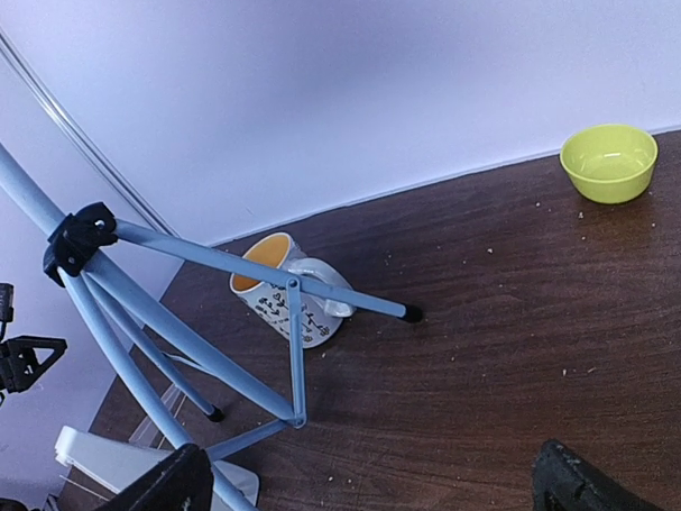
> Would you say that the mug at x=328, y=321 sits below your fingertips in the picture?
No.
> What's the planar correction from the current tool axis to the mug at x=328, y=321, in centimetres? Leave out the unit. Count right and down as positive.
-4.4, 14.5
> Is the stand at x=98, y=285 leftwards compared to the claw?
Yes.
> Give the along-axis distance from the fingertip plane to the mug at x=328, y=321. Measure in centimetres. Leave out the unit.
30.8
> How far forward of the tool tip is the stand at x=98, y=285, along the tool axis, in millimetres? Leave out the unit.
127
